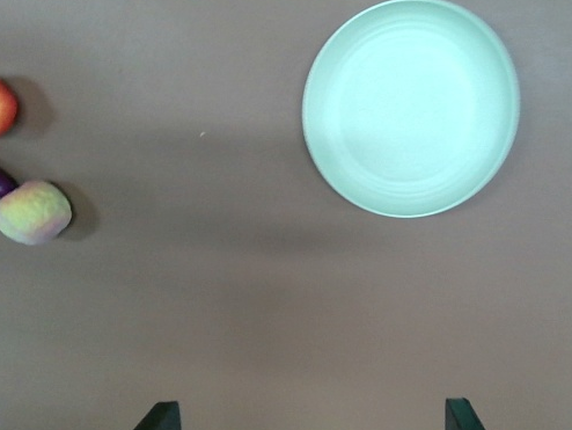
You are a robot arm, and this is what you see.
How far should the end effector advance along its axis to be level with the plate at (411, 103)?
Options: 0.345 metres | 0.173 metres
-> 0.345 metres
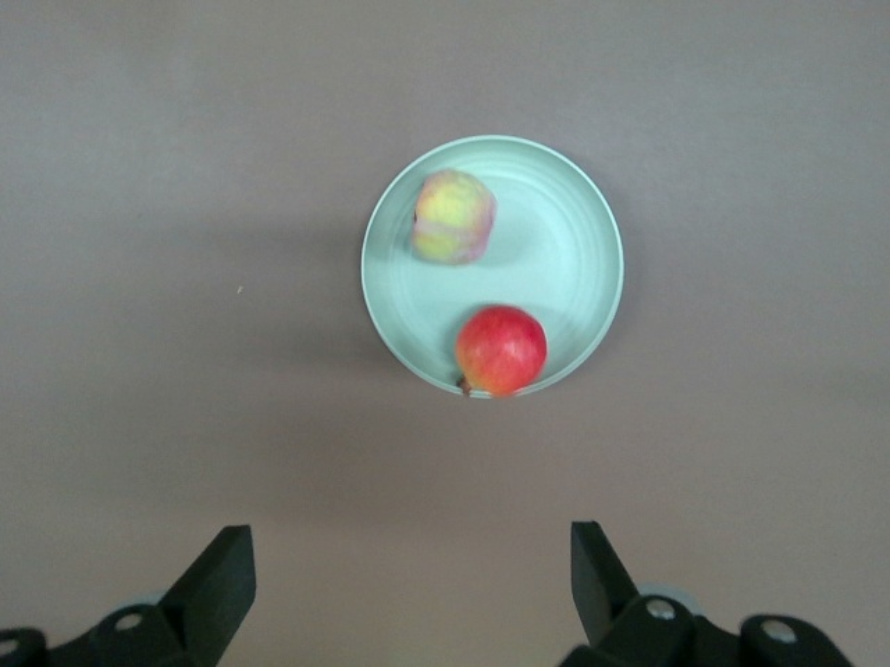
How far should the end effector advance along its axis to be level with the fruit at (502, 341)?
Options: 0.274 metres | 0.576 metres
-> 0.274 metres
